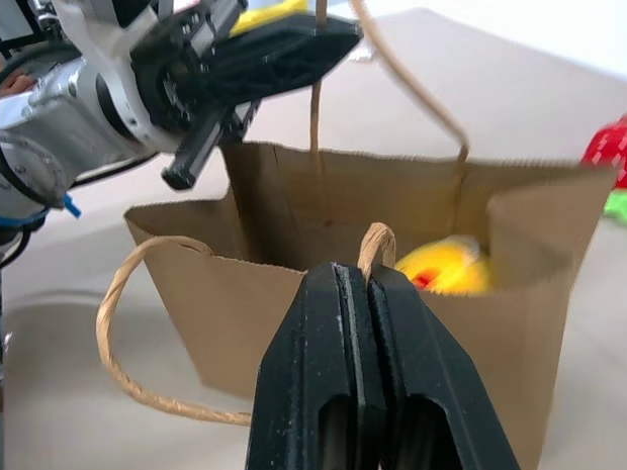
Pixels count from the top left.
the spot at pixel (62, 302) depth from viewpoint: 0.34 metres
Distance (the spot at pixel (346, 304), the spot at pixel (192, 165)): 0.12 metres
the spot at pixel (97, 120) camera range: 0.21 metres
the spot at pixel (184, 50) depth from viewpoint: 0.17 metres
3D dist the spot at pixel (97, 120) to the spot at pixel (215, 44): 0.08 metres
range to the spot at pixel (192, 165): 0.17 metres
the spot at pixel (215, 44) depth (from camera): 0.17 metres
